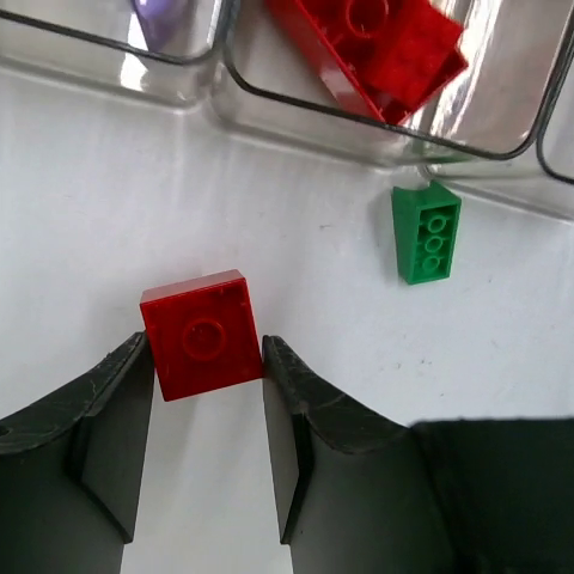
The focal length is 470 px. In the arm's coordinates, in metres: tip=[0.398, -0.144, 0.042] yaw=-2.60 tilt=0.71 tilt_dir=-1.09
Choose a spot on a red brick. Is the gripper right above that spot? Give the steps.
Red brick: at (201, 333)
Spot straight below the gripper: (206, 344)
Gap right in the image ≈ -0.002 m
Gap up in the image ≈ 0.007 m
Image right, in the arm's axes = (cos(yaw), sin(yaw)) = (cos(-2.60), sin(-2.60)) = (-0.857, -0.516)
Image up, in the arm's axes = (-sin(yaw), cos(yaw)) = (0.516, -0.857)
Move = gap right × image right + gap up × image up = -0.002 × (-0.857, -0.516) + 0.007 × (0.516, -0.857) = (0.005, -0.005) m
New position = tip + move = (0.398, -0.144) + (0.005, -0.005) = (0.403, -0.149) m
Length of the move = √(0.005² + (-0.005)²) = 0.007 m
Lined up (within 0.02 m)? 0.007 < 0.02, so yes
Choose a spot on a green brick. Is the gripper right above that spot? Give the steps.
Green brick: at (427, 233)
Spot straight below the gripper: (206, 344)
Gap right in the image ≈ 0.078 m
Gap up in the image ≈ 0.033 m
Image right, in the arm's axes = (cos(yaw), sin(yaw)) = (cos(-2.60), sin(-2.60)) = (-0.857, -0.516)
Image up, in the arm's axes = (-sin(yaw), cos(yaw)) = (0.516, -0.857)
Move = gap right × image right + gap up × image up = 0.078 × (-0.857, -0.516) + 0.033 × (0.516, -0.857) = (-0.050, -0.069) m
New position = tip + move = (0.398, -0.144) + (-0.050, -0.069) = (0.348, -0.213) m
Length of the move = √((-0.050)² + (-0.069)²) = 0.085 m
Lined up (within 0.02 m)? 0.085 ≥ 0.02, so no
